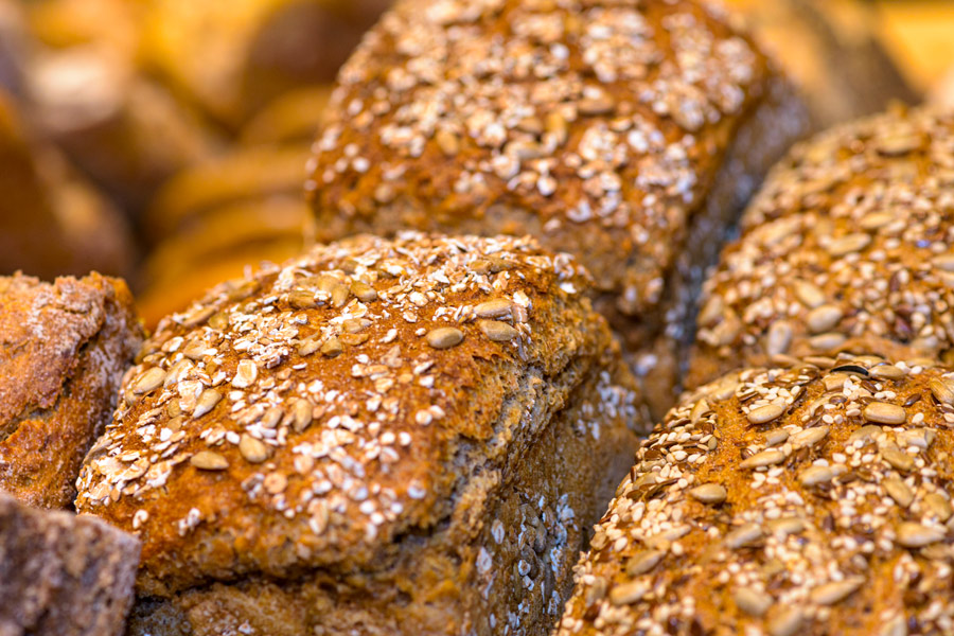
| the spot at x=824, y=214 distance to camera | 36.6 cm |
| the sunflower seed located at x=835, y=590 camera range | 24.8 cm |
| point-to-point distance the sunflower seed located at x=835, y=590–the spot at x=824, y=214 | 15.8 cm |
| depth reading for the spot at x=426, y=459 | 26.4 cm |
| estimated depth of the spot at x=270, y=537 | 26.1 cm |
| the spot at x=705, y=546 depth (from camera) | 26.7 cm |
